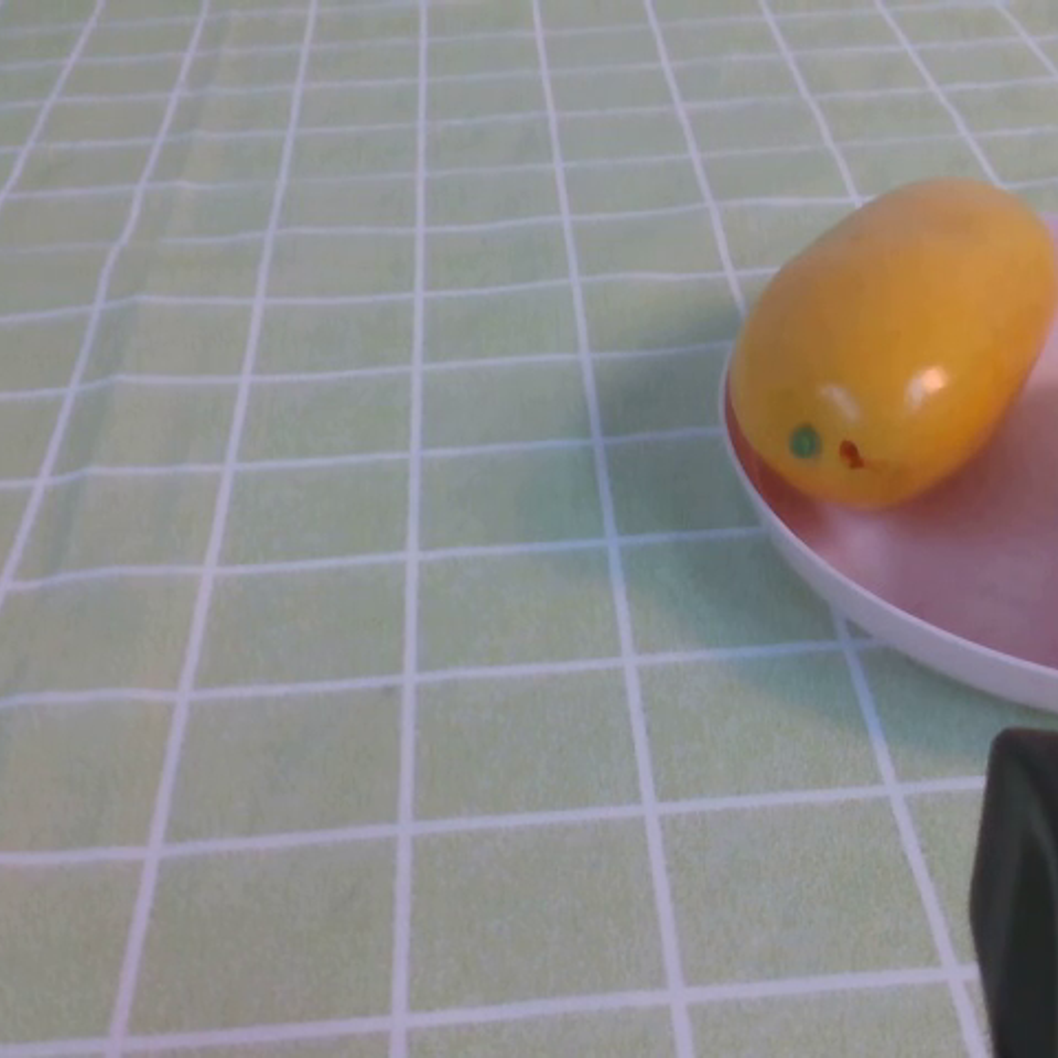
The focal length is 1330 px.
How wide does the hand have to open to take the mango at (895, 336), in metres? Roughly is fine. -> ~0.06 metres
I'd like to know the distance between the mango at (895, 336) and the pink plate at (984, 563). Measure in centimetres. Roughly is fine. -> ~6 centimetres
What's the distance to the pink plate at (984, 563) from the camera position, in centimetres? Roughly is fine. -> ~30 centimetres
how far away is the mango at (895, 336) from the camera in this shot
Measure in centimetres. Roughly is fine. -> ~27 centimetres
